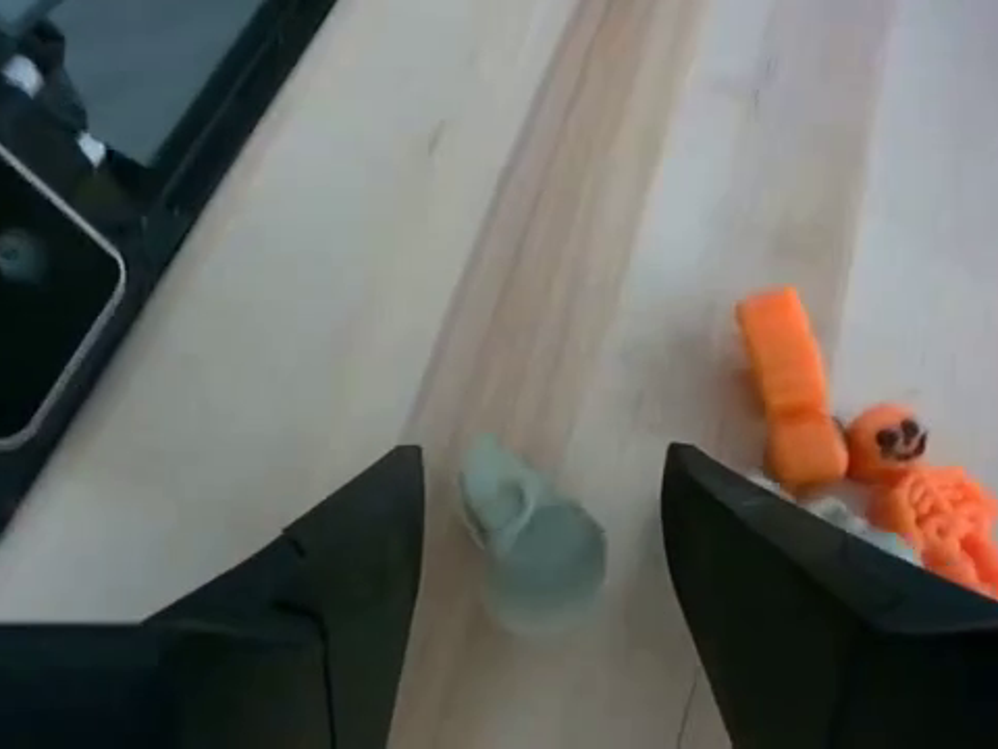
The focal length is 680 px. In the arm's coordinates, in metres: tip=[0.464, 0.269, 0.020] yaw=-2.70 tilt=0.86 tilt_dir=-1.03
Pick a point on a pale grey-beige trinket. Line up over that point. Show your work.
Pale grey-beige trinket: at (535, 546)
Spot straight below the gripper: (560, 506)
Error right in the picture ≈ -0.005 m
Error up in the picture ≈ -0.008 m
Picture right, in the arm's axes = (cos(yaw), sin(yaw)) = (cos(-2.70), sin(-2.70)) = (-0.904, -0.427)
Picture up, in the arm's axes = (-sin(yaw), cos(yaw)) = (0.427, -0.904)
Move = error right × picture right + error up × picture up = -0.005 × (-0.904, -0.427) + (-0.008) × (0.427, -0.904) = (0.001, 0.009) m
New position = tip + move = (0.464, 0.269) + (0.001, 0.009) = (0.465, 0.278) m
Length of the move = √(0.001² + 0.009²) = 0.009 m
Already lined up (within 0.02 m)? 0.009 < 0.02, so yes
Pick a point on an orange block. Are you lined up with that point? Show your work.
Orange block: at (789, 385)
Spot straight below the gripper: (560, 506)
Error right in the picture ≈ 0.040 m
Error up in the picture ≈ 0.017 m
Picture right, in the arm's axes = (cos(yaw), sin(yaw)) = (cos(-2.70), sin(-2.70)) = (-0.904, -0.427)
Picture up, in the arm's axes = (-sin(yaw), cos(yaw)) = (0.427, -0.904)
Move = error right × picture right + error up × picture up = 0.040 × (-0.904, -0.427) + 0.017 × (0.427, -0.904) = (-0.029, -0.032) m
New position = tip + move = (0.464, 0.269) + (-0.029, -0.032) = (0.435, 0.237) m
Length of the move = √((-0.029)² + (-0.032)²) = 0.043 m
Lined up (within 0.02 m)? 0.043 ≥ 0.02, so no
